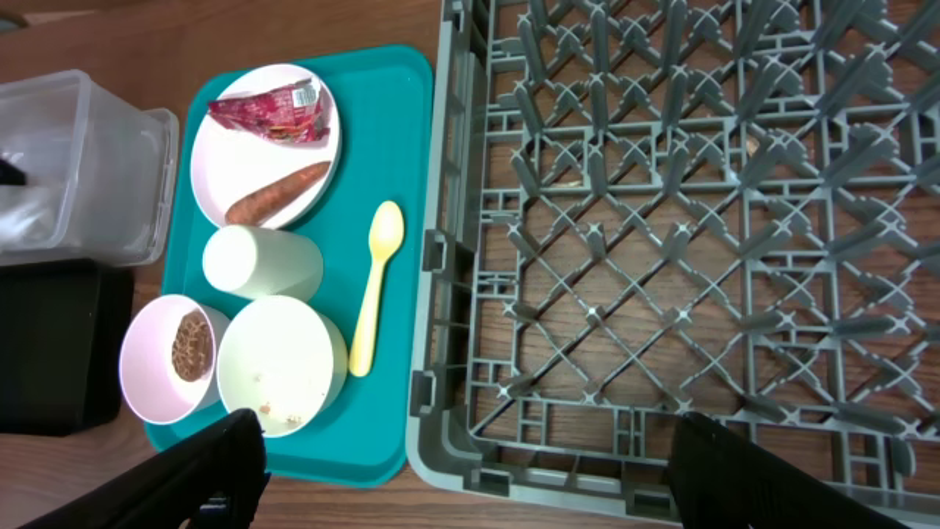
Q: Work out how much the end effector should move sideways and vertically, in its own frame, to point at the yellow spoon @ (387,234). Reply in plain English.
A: The sideways and vertical offset from the gripper's axis to the yellow spoon @ (387,234) is 7.4 cm left and 8.7 cm down.
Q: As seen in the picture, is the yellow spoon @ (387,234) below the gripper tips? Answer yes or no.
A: No.
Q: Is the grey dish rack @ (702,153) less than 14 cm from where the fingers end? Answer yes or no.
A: No.
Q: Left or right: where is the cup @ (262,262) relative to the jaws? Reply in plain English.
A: Measured against the claw, the cup @ (262,262) lies left.
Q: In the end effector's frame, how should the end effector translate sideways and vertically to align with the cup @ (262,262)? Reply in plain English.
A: The sideways and vertical offset from the gripper's axis to the cup @ (262,262) is 16.9 cm left and 9.1 cm down.
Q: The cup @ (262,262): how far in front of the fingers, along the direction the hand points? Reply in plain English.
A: In the pointing direction, the distance still to close between the jaws and the cup @ (262,262) is 28.3 cm.
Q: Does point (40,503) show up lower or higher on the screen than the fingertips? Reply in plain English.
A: In the picture, point (40,503) appears lower than the fingertips.
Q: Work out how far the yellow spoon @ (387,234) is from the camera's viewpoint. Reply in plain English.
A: In this image, the depth of the yellow spoon @ (387,234) is roughly 43.8 cm.
